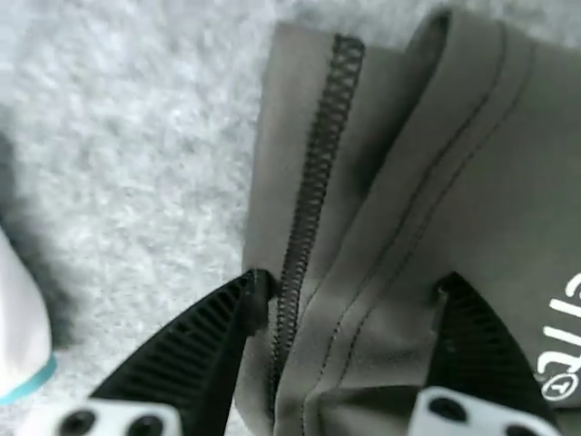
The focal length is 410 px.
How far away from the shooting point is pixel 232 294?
0.110 m

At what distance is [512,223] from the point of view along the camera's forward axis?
10.4 centimetres

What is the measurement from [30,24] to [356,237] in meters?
0.083

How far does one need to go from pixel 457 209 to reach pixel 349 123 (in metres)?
0.035

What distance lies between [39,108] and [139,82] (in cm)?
2.2

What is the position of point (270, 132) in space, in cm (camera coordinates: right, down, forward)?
(-0.2, -1.8, 9.2)

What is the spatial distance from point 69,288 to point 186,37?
7.5cm

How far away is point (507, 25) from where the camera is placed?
8.4cm

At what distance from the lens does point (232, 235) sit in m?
0.108

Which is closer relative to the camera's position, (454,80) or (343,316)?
(454,80)

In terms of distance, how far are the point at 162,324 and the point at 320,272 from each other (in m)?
0.050

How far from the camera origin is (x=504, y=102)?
88mm

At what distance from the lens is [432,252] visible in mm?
108

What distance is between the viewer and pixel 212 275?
0.114m

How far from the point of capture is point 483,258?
0.110m

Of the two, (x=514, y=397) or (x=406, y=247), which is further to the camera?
(x=406, y=247)

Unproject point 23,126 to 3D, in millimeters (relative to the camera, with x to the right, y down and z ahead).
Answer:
(-55, -18, 88)

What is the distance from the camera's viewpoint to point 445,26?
8.3 cm

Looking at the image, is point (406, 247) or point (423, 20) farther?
point (406, 247)

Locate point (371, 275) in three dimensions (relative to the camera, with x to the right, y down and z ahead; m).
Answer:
(0.025, 0.017, 0.111)
